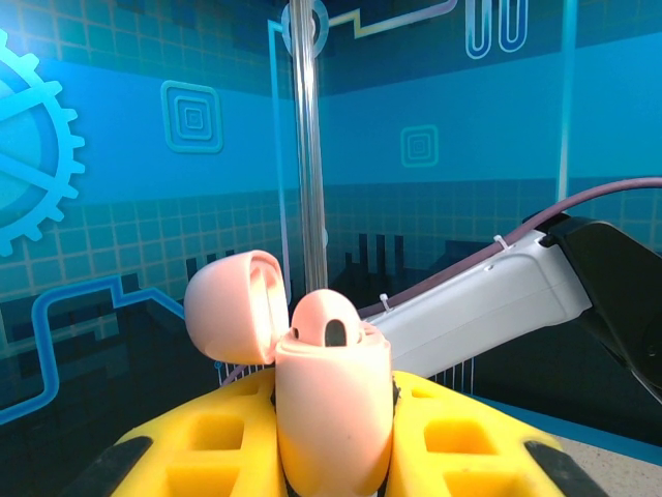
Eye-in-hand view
Depth reading at the pale pink charging case located at (333, 404)? approximately 6.1 cm
Depth-wise, the surface at (240, 133) or the surface at (224, 271): which comes first? the surface at (224, 271)
Which has more distance from the camera: the surface at (68, 45) or the surface at (210, 421)? the surface at (68, 45)
